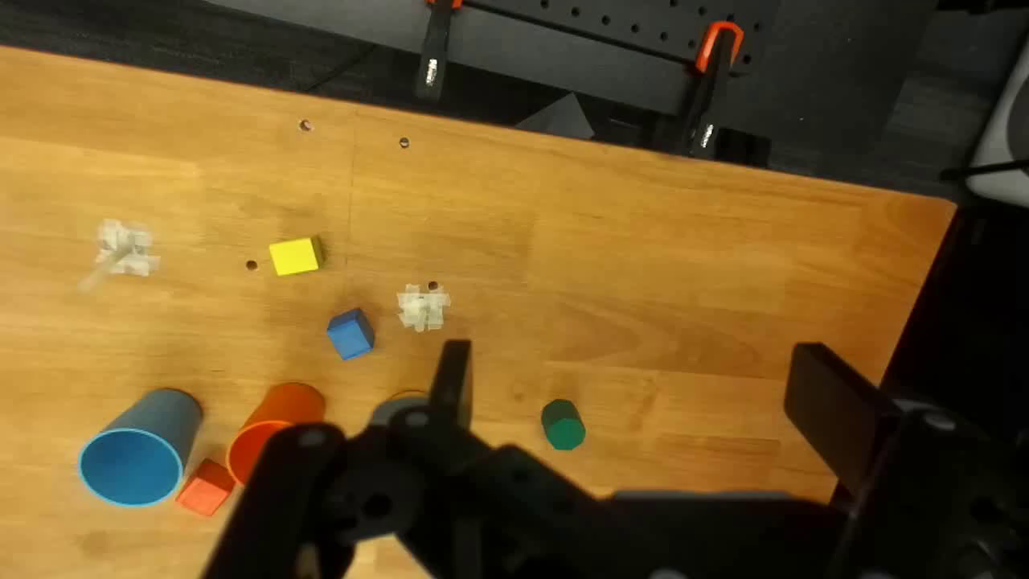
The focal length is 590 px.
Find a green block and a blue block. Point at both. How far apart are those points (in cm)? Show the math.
Green block: at (562, 425), depth ≈ 58.1 cm
Blue block: at (352, 333), depth ≈ 52.7 cm
Difference in the image plane ≈ 21.3 cm
Depth difference = 58.1 - 52.7 = 5.4 cm
Distance = √(difference in the image plane² + depth difference²) = √(21.3² + 5.4²) = 22.0 cm
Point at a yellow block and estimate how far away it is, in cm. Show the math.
Location: (297, 256)
Edge pixels: (272, 261), (322, 251)
Apparent size = √((322 - 272)² + (261 - 251)²) = 51 px
True size ≈ 4.1 cm
Depth = focal length × true size / apparent size = 590 × 4.1 / 51 = 47.4 cm
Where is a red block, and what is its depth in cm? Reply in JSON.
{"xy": [207, 488], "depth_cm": 56.5}
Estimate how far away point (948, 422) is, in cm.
11.5
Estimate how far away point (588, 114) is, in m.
1.214
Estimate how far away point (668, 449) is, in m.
0.660
